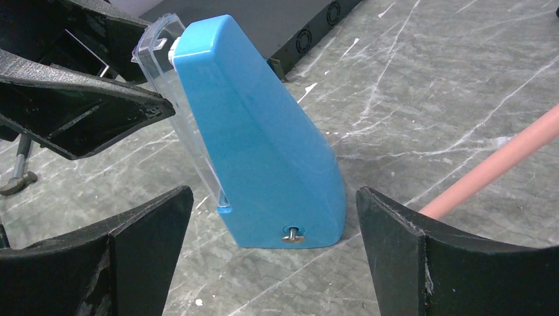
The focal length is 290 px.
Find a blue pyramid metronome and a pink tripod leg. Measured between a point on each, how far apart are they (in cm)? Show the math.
Blue pyramid metronome: at (264, 151), depth: about 18.2 cm
Pink tripod leg: at (501, 158), depth: about 17.8 cm
Offset in the image plane: about 14.9 cm
Depth offset = 18.2 - 17.8 = 0.4 cm
Distance = sqrt(offset in the image plane^2 + depth offset^2) = sqrt(14.9^2 + 0.4^2) = 14.9 cm
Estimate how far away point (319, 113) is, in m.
0.372
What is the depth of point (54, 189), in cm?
42.7
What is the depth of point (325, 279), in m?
0.248
